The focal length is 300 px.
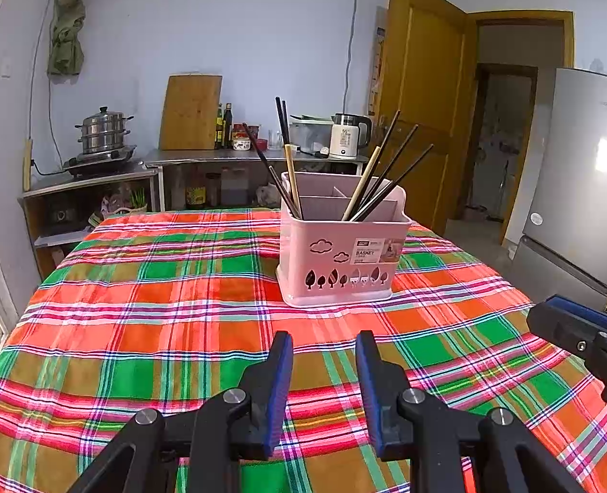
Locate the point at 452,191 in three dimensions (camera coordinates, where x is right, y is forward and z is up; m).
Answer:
(1.131, 2.031, 0.438)

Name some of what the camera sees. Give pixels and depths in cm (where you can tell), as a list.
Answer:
- steamer pot [104, 133]: 109.4 cm
- fridge [590, 177]
- plaid tablecloth [162, 311]: 30.9 cm
- pink utensil basket [342, 254]: 33.6 cm
- low counter [253, 158]
- kettle [347, 136]: 143.1 cm

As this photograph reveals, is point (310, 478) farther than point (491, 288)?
No

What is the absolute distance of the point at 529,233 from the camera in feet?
3.194

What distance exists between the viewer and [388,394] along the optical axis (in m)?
0.078

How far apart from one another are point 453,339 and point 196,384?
28.3cm

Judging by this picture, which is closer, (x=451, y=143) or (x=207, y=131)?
(x=207, y=131)

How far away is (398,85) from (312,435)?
179.3 centimetres

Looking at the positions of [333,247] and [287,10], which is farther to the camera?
[287,10]

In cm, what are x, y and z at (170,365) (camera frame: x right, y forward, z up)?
(-12.8, 24.3, -10.9)

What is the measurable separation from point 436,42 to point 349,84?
67.3 cm

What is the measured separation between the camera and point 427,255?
49.3 centimetres

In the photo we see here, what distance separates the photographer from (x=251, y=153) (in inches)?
57.63

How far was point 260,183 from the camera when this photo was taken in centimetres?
177.7

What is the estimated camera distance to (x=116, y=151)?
1.073 metres

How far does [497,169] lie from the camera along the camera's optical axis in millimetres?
3370

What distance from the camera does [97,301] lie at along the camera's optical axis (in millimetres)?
305

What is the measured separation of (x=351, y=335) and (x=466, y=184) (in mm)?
3563
